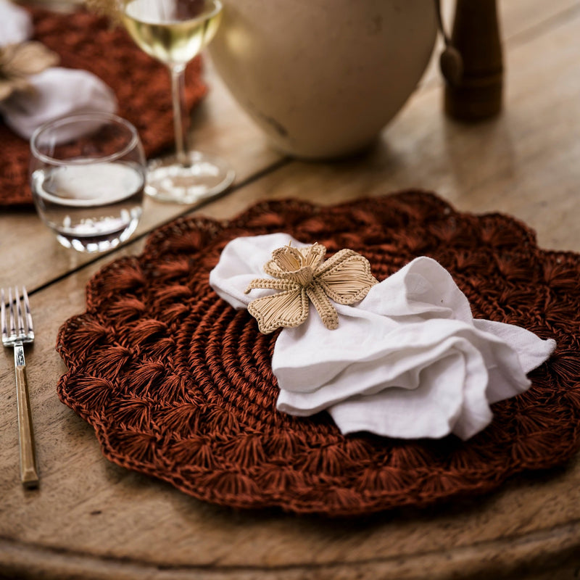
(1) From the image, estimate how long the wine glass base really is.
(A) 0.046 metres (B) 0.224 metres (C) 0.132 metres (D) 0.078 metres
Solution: D
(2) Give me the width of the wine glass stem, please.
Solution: 0.009 metres
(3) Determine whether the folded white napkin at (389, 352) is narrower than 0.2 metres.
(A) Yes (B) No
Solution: A
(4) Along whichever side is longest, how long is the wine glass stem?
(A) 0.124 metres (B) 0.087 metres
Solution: B
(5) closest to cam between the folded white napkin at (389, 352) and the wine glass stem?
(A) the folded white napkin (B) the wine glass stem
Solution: A
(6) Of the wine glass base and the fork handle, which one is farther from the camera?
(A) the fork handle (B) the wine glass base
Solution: B
